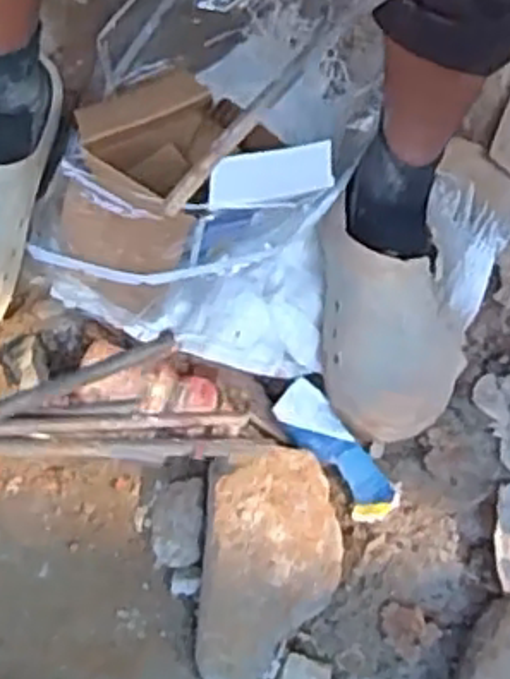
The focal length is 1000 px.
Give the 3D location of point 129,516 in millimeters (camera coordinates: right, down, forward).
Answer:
(-109, 153, 869)

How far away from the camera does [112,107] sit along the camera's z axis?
34.32 inches

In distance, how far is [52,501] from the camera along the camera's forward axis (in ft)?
2.86

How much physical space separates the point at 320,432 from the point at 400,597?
0.509ft

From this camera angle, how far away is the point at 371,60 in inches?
39.36

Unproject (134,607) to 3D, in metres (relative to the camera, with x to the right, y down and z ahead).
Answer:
(-0.100, 0.222, 0.838)

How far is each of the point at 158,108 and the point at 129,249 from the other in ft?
0.41

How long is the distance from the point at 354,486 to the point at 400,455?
0.175 feet

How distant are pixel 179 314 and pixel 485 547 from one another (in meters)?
0.34

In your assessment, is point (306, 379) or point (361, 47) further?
point (361, 47)

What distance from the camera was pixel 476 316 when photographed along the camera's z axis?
95.6 centimetres

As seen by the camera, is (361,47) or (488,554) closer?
(488,554)

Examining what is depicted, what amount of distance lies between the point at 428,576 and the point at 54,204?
1.543ft

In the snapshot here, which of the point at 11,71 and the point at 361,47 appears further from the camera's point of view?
the point at 361,47

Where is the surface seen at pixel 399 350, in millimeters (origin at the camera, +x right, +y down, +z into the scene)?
(125, 9, 887)

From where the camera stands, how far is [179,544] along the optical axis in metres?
0.85

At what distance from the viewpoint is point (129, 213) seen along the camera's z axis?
82.5cm

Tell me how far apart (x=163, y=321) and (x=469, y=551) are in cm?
33.7

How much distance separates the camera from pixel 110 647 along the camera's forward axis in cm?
83.2

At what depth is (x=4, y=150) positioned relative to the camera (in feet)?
2.83

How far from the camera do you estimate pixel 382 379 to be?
0.88 meters
